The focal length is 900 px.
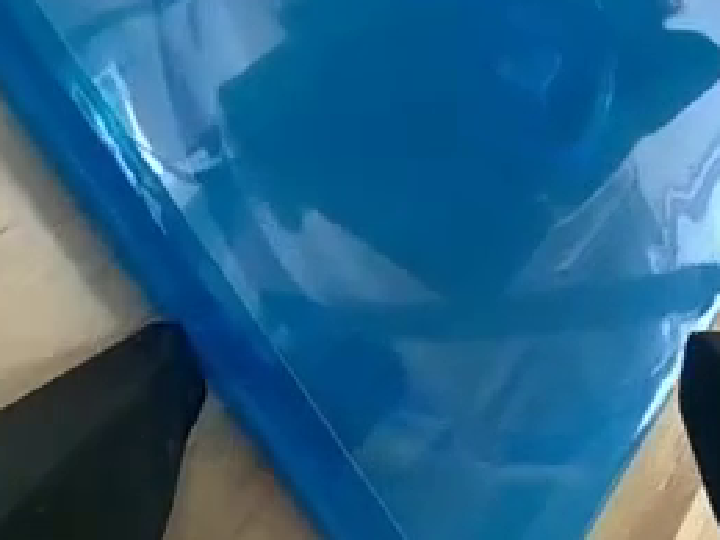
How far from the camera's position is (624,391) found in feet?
0.477

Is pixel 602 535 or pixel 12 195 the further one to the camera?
pixel 602 535

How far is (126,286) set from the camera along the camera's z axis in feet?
0.318

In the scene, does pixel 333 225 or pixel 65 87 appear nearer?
pixel 65 87

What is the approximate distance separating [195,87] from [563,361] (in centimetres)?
7.0

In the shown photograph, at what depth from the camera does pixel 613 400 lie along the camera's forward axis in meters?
0.143

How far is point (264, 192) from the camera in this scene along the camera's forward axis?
0.343 feet

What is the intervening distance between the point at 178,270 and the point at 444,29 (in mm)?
54

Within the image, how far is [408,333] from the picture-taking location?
0.385 ft

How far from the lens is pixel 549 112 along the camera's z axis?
139 millimetres

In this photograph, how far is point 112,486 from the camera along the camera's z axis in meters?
0.083

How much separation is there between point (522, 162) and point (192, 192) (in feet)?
0.182

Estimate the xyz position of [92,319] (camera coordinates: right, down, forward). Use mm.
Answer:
(-29, 5, 99)

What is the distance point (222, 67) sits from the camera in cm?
10.2

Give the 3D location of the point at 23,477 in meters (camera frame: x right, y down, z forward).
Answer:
(-0.026, 0.016, 0.069)

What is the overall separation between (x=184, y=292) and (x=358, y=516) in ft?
0.118

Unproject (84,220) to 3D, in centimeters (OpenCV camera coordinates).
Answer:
(-2.9, -0.5, 9.4)

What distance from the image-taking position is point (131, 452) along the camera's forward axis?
8.7cm

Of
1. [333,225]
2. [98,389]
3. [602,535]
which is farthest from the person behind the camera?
[602,535]

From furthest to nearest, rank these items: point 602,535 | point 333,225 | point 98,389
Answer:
point 602,535, point 333,225, point 98,389

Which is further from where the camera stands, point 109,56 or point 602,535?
point 602,535

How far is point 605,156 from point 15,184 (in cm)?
9.5

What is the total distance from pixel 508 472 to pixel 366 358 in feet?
0.100
